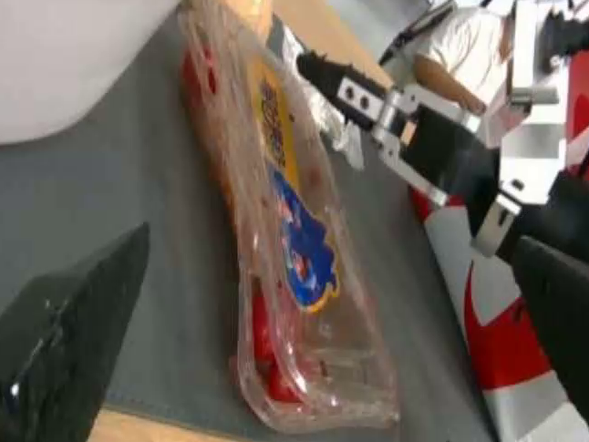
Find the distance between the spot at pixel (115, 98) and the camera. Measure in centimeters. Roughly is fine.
23 cm
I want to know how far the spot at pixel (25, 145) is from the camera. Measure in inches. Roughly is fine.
7 in
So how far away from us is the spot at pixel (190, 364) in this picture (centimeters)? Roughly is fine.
19 cm
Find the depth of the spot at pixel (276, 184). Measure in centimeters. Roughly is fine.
23 cm
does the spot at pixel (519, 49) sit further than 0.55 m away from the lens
No
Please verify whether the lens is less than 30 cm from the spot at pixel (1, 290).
Yes
